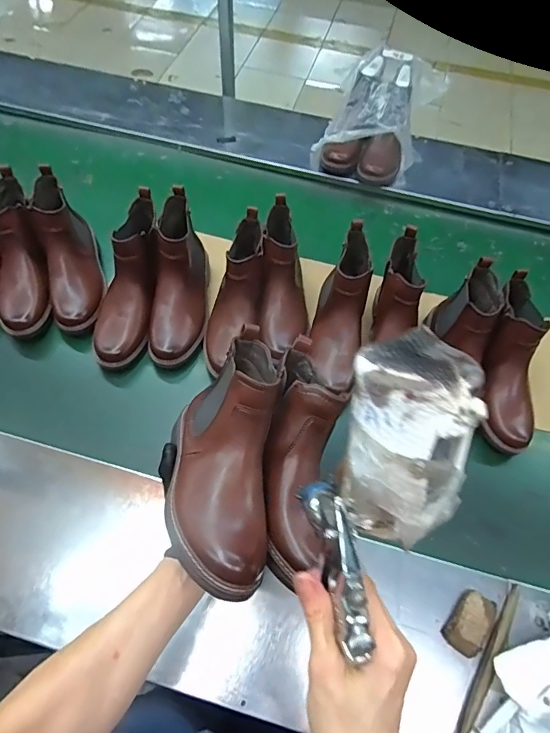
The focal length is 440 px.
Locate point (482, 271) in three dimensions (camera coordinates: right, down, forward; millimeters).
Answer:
(343, -157, 734)

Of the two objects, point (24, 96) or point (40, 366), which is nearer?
point (40, 366)

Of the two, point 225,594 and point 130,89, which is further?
point 130,89

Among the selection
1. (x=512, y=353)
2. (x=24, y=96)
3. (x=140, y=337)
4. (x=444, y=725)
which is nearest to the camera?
(x=444, y=725)

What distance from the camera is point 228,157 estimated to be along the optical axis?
1.057 meters

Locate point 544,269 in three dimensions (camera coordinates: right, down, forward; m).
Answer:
(0.594, -0.215, 0.979)

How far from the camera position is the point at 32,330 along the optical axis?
0.788m

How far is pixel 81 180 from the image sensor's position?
103.1 cm

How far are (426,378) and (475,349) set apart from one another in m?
0.488

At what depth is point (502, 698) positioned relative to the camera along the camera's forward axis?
52.3 cm

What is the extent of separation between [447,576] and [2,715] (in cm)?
51.5

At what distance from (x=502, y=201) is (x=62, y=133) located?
3.545 ft

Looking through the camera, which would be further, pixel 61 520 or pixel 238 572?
pixel 61 520

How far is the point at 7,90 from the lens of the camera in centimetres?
121.2

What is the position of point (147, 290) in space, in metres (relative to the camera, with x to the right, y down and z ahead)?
(-0.218, -0.130, 0.761)

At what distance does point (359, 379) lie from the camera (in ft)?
0.946

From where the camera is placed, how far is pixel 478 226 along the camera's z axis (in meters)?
1.017

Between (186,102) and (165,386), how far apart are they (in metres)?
0.834

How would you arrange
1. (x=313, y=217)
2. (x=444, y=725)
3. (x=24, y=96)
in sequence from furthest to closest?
(x=24, y=96)
(x=313, y=217)
(x=444, y=725)

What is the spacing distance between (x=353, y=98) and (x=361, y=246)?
466 mm

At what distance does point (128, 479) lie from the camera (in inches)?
25.22

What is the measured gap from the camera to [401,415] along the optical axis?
27.0 centimetres

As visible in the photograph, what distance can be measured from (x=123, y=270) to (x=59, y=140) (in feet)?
1.954
